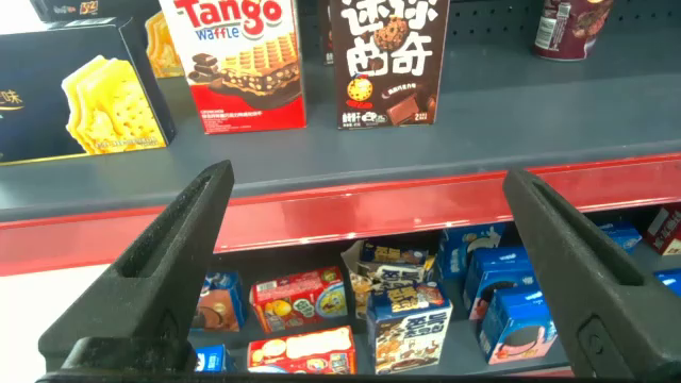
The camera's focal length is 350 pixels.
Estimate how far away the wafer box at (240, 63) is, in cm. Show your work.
True span ≈ 9.9 cm
Endpoints: (183, 68), (300, 59)
Apparent span = sqrt((300 - 183)^2 + (68 - 59)^2) = 117 px
Distance from the camera = focal length * true span / apparent span = 350 * 9.9 / 117 = 29.6 cm
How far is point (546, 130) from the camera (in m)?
0.309
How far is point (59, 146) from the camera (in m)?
0.304
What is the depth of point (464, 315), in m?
0.576
